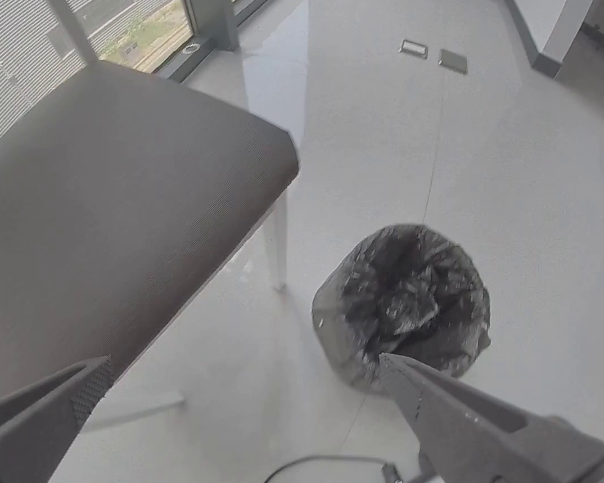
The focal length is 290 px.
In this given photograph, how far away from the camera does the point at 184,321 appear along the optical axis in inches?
23.22

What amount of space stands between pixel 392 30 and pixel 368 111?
0.614m

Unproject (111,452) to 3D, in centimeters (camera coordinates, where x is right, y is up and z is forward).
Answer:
(-37.6, -46.9, 45.6)

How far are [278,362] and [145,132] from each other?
1.638ft

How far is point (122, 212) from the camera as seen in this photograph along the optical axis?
0.647ft

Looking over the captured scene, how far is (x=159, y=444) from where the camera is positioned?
0.482 m

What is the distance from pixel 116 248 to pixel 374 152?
754 millimetres

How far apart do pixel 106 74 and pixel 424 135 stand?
850 mm

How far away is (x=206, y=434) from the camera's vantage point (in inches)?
19.84

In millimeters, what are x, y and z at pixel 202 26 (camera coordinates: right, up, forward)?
(-349, 833, 897)

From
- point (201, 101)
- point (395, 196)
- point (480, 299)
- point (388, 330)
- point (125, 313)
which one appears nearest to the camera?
point (125, 313)

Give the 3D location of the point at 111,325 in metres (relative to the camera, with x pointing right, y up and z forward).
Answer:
(-0.125, -0.059, 0.164)

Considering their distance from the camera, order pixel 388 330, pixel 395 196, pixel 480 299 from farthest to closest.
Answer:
pixel 395 196 → pixel 388 330 → pixel 480 299

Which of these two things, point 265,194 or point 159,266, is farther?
point 265,194

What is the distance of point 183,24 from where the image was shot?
34.69 inches

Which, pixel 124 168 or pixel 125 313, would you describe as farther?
pixel 124 168

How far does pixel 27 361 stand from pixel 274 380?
47.9 cm

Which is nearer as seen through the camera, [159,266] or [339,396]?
[159,266]

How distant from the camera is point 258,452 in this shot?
50.2 centimetres

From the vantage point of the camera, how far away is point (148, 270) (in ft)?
0.596

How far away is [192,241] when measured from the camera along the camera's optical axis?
0.633 feet

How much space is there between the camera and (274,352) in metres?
0.583

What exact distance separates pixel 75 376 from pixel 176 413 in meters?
0.577
